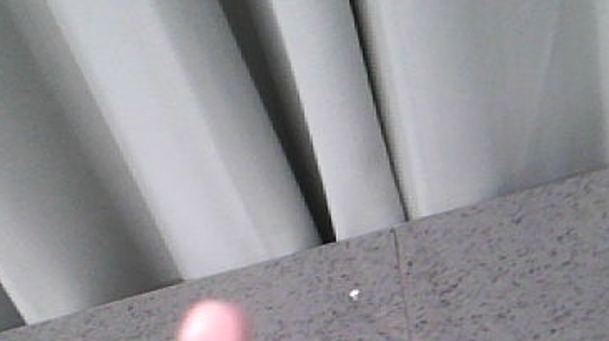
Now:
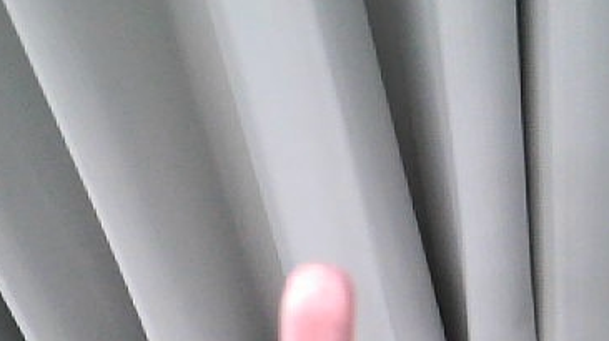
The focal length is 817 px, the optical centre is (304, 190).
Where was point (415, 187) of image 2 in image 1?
[245, 34]
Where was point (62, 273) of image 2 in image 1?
out of view
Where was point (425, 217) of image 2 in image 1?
[262, 67]
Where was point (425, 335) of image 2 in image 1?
[276, 194]
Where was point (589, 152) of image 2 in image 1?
out of view
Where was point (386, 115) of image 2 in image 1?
out of view
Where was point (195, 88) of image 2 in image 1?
out of view
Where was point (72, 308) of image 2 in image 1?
out of view
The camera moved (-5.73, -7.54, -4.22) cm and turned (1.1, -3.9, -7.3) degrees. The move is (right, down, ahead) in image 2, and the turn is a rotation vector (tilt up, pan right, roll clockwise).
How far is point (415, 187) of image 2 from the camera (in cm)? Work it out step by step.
Same point in image 1: (245, 34)
Lens distortion: small
With the camera's turn undone = (245, 34) rotated by (-1.1, 3.9, 7.3) degrees = (320, 48)
Shift in y = 48 − 187 = -139 px
Pixels from centre = 48 − 190 = -142 px
Depth = (focal length × move down − pixels from centre × move ahead) ÷ shift = (817 × (-7.54) − (-142) × (-4.22)) ÷ (-139) = (-6160.18 − 599.24) ÷ (-139) = -6759.42 ÷ (-139) = 48.6 cm
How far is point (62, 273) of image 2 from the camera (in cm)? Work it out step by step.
Same point in image 1: out of view, so can't triangulate
Depth by eye ≈ 52.7 cm
